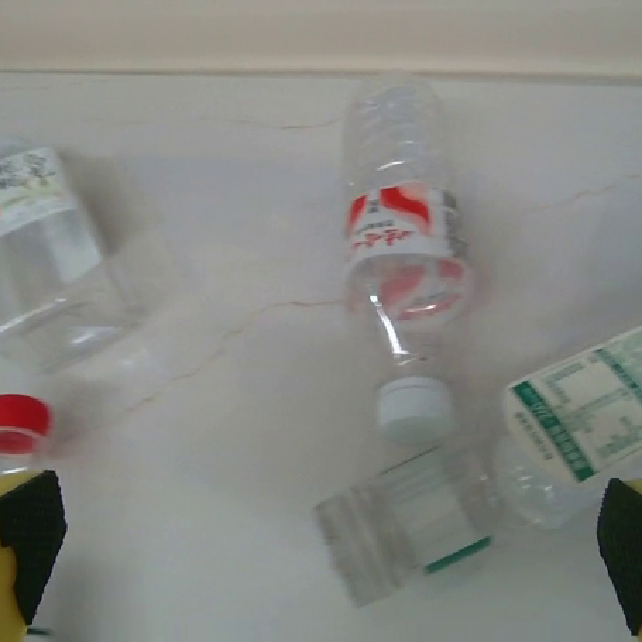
<question>How deep is the white printed label located at [587, 412] relative to the fingertips, in the gripper's pointing direction?
1) 9 centimeters
2) 2 centimeters
3) 1 centimeter
4) 5 centimeters</question>
<answer>1</answer>
<question>If the gripper were to line up with the bottle located at [408, 278], would it shift left or right?
1) right
2) left</question>
<answer>1</answer>
<question>How far in front of the end effector tip, along its axis, is the bottle located at [408, 278]?
1) 34 centimeters
2) 16 centimeters</question>
<answer>2</answer>
<question>If you want to line up with the white printed label located at [587, 412], is it a left or a right move?
1) left
2) right</question>
<answer>2</answer>
